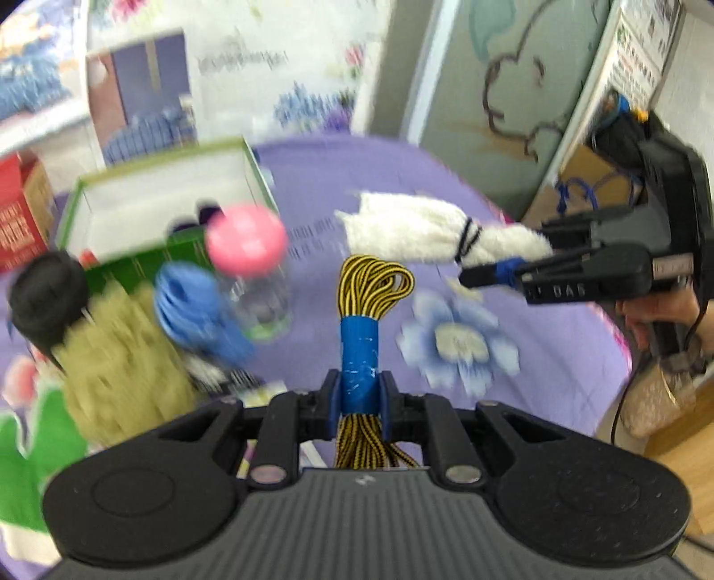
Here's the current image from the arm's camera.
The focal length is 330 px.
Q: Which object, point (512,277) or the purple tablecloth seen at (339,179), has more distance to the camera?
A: The purple tablecloth seen at (339,179).
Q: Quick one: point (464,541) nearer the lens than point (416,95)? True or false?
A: True.
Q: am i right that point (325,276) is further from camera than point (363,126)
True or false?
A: False.
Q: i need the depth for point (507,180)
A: About 40.9 inches.
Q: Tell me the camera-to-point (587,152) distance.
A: About 39.5 inches.
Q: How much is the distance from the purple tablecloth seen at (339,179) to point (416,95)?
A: About 11.7 inches.
